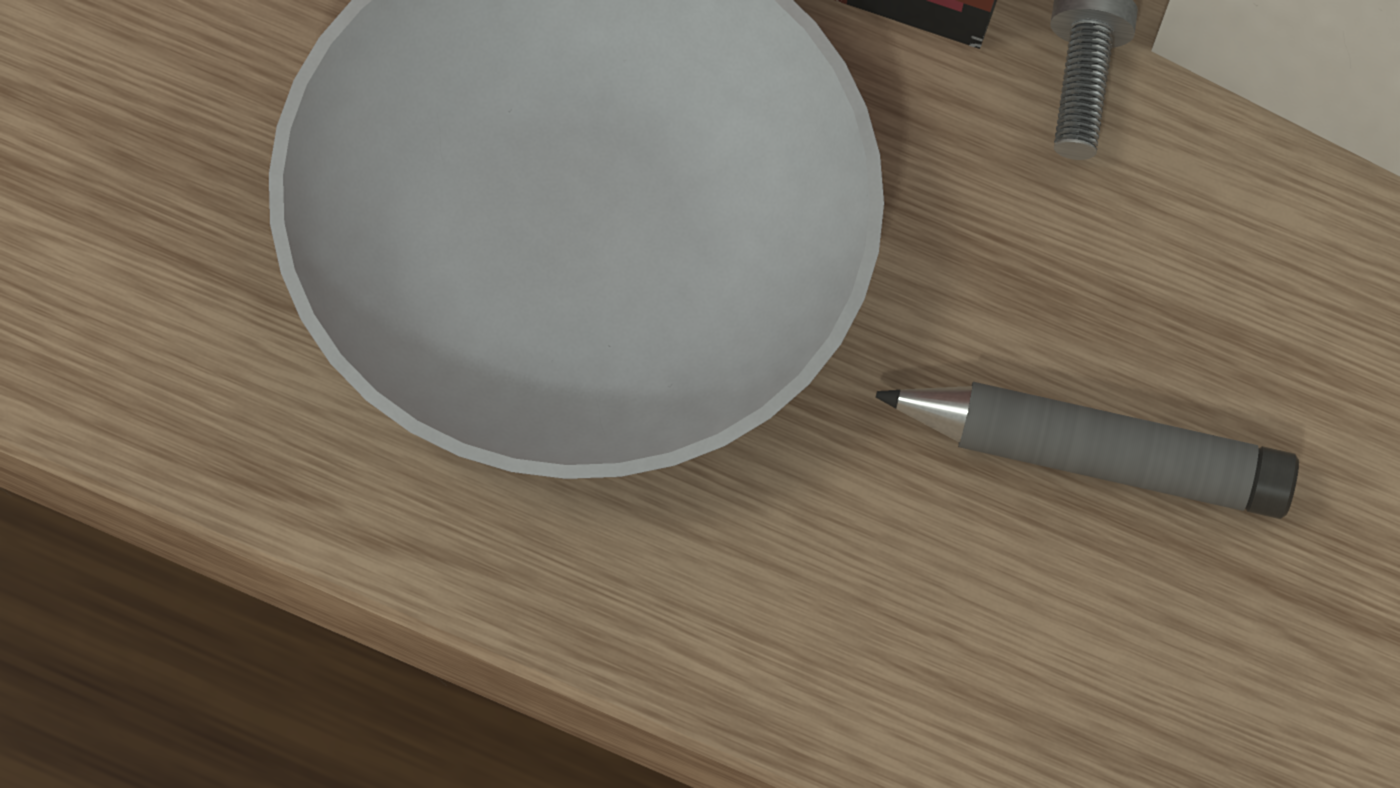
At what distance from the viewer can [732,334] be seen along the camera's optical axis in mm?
913

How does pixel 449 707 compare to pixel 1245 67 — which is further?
pixel 449 707

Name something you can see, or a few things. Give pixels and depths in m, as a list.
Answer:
- bolt [1087, 67]: 0.934 m
- bowl [576, 220]: 0.924 m

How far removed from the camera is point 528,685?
89.6 cm

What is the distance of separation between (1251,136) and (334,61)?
0.207m

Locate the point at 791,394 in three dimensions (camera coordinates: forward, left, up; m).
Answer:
(0.882, -0.019, 0.000)

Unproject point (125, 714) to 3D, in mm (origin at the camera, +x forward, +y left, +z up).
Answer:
(1568, 214, -120)

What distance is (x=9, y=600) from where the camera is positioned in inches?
62.25

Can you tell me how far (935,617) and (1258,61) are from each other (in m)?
0.145

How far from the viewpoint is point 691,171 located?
93.0 cm

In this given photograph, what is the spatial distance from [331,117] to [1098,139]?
17.2 cm

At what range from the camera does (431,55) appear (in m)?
0.925

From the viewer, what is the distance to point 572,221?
0.924 metres

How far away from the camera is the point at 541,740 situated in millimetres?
1574

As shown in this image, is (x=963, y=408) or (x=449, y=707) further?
(x=449, y=707)

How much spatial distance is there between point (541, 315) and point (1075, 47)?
0.134 metres

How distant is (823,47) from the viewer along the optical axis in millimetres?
911

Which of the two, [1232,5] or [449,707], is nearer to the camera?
[1232,5]
